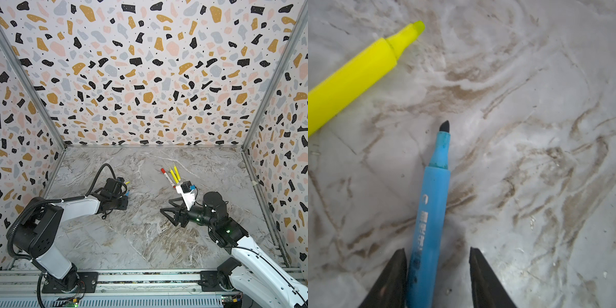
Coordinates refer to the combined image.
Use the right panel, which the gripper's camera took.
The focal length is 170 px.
Operator: left or right of the jaws: the yellow highlighter seen at (316, 107)
Tell me briefly.
Robot: Left for the yellow highlighter seen at (316, 107).
Operator: Give me the fingertip distance to the blue marker pen seen at (433, 203). Tell me briefly.
Robot: 3.1 cm in a straight line.
Operator: How far must you still advance to be level with the yellow highlighter seen at (316, 107)? Tell me briefly.
Robot: 3.2 cm from the fingertips.
Operator: For alignment with the yellow highlighter seen at (316, 107), how much vertical motion in the tool frame does the gripper need? Tell me briefly.
Robot: I'd say 7.1 cm up.
